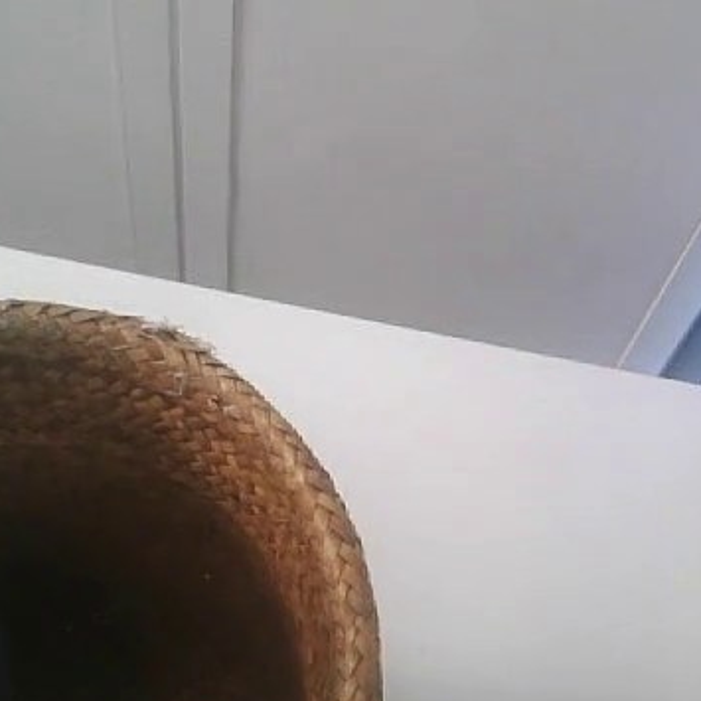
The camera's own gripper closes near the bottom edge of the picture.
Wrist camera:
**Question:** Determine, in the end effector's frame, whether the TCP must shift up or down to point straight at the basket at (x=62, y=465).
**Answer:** Shift down.

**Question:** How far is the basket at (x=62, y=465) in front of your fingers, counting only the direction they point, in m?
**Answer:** Roughly 0.263 m.

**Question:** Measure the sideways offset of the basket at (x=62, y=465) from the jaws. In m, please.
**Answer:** It comes to 0.126 m to the left.

